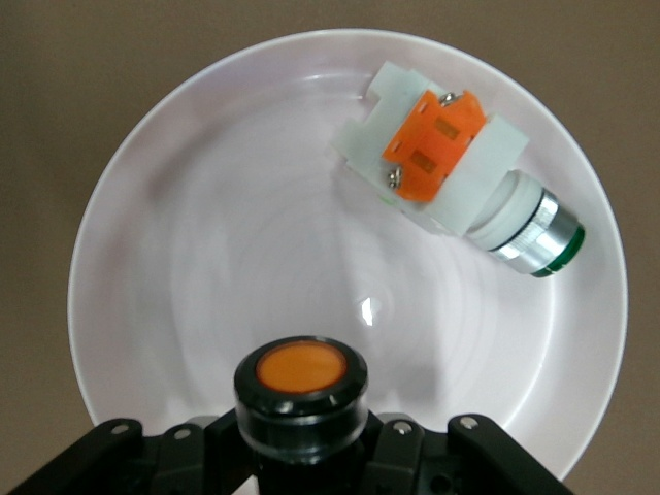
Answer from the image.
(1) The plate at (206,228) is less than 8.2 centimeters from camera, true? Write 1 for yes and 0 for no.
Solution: 0
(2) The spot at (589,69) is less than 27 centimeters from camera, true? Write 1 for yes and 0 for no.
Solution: 1
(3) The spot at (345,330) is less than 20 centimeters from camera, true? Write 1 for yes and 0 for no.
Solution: 1
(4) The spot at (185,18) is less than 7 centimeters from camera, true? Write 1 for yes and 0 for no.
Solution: 0
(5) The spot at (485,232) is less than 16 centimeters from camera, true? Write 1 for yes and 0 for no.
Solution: 1
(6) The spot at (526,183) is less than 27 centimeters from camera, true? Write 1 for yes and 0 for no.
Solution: 1
